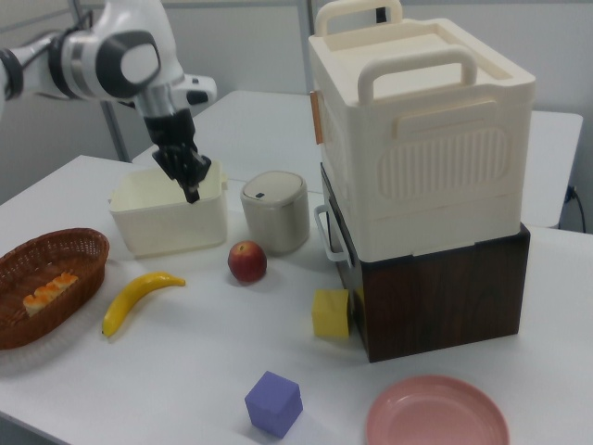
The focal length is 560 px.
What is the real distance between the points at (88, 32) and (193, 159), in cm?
25.4
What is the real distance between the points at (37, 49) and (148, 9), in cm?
16.2
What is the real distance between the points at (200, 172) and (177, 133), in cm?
7.4
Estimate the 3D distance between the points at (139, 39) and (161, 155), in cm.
25.2
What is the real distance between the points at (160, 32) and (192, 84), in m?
0.089
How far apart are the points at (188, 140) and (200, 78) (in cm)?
10.1
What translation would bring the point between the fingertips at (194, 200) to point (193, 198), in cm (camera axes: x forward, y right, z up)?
-1.5, 0.1, 0.3
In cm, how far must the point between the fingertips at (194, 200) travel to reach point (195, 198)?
1.9
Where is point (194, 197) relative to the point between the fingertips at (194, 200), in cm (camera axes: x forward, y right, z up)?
-2.0, 0.4, 0.6
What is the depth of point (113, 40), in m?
0.744
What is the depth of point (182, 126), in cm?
90.0
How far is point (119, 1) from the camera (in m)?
0.777
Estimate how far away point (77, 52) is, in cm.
74.8
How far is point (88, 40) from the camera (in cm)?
74.7
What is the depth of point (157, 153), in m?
0.983
